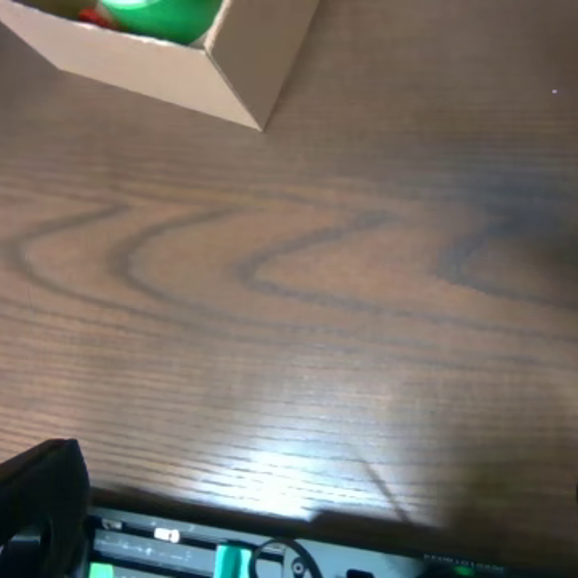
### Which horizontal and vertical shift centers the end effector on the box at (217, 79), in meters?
Left: 0.070 metres; up: 0.055 metres.

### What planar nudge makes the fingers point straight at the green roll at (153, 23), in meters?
Left: 0.126 metres; up: 0.089 metres.

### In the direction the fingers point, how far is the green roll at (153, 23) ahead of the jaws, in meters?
0.336 metres.

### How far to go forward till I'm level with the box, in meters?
0.266 metres.

